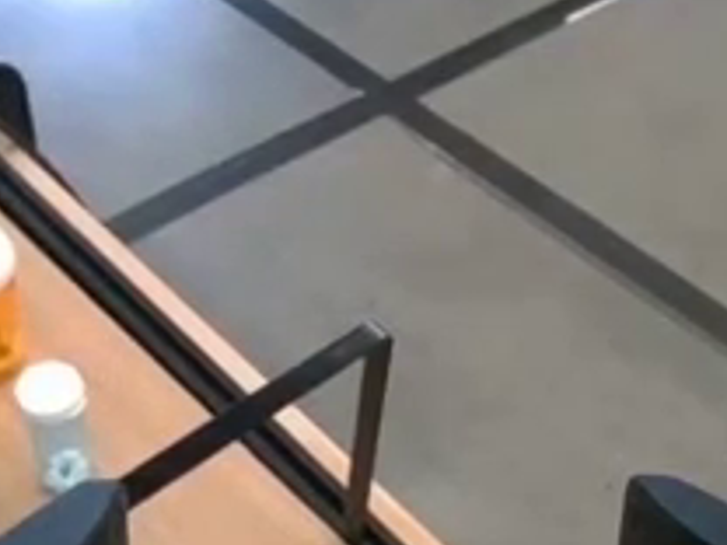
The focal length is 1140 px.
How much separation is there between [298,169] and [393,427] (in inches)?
23.89

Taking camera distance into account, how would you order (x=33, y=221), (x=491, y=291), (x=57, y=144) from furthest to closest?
(x=57, y=144) → (x=491, y=291) → (x=33, y=221)

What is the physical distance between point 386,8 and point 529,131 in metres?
0.49

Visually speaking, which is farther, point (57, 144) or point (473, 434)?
point (57, 144)

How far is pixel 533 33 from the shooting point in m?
2.43

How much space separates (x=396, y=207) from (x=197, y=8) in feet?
2.43

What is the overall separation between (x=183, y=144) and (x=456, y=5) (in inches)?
29.45

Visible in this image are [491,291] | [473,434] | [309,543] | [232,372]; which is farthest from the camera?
[491,291]

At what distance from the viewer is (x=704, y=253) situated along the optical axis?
6.441 feet

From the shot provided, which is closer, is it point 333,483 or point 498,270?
point 333,483

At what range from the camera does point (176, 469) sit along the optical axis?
0.32 m

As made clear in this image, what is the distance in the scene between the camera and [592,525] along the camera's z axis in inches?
60.14

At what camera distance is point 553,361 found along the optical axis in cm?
175.1

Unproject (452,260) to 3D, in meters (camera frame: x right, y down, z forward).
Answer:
(0.143, -0.018, 1.905)

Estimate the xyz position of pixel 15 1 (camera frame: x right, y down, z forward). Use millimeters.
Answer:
(-740, -572, 2398)

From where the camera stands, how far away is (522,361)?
1746mm

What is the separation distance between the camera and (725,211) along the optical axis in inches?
80.56

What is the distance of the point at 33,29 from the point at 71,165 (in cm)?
46.8

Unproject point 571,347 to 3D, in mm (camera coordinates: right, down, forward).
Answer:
(316, 118, 1773)

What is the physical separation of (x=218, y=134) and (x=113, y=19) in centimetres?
45.8

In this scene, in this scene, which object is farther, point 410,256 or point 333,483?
point 410,256

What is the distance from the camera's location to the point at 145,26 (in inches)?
93.10

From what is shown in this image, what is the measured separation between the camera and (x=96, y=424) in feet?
1.63
